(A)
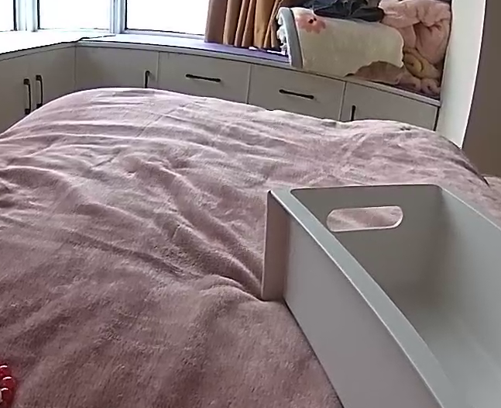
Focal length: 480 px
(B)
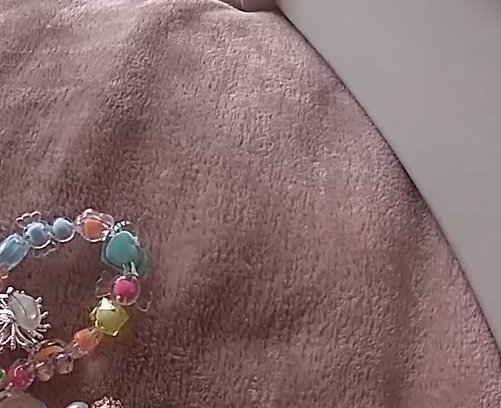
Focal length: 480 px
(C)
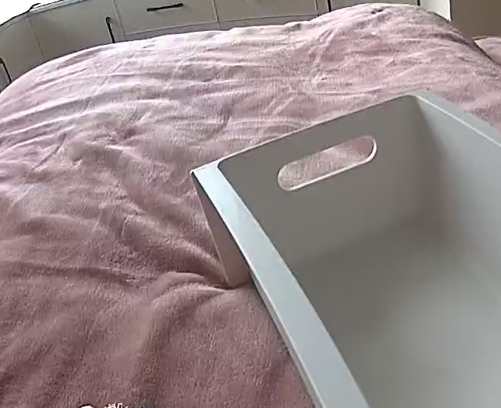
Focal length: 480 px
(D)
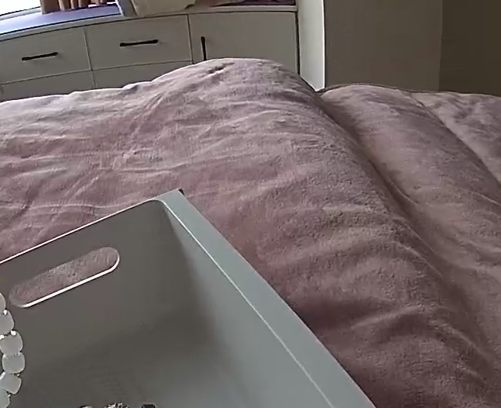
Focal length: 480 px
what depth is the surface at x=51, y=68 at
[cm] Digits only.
158

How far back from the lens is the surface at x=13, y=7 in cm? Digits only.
200

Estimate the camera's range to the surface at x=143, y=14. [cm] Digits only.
152

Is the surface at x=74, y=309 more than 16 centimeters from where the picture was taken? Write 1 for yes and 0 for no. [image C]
1

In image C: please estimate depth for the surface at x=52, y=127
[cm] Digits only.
60

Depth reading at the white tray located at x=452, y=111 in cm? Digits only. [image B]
14

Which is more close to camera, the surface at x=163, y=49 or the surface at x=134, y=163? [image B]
surface at x=134, y=163

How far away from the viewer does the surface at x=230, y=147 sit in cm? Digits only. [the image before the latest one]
49

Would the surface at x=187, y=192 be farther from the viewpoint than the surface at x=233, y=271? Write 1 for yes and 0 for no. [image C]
1

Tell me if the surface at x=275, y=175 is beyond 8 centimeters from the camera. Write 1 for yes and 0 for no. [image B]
1

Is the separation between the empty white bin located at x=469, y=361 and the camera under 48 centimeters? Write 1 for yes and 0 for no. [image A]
1

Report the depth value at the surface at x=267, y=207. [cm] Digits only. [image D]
41

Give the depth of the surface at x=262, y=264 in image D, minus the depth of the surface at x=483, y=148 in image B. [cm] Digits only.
23

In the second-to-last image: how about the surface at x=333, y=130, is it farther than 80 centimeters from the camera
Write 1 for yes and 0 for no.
0

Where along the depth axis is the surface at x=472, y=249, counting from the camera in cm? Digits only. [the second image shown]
14

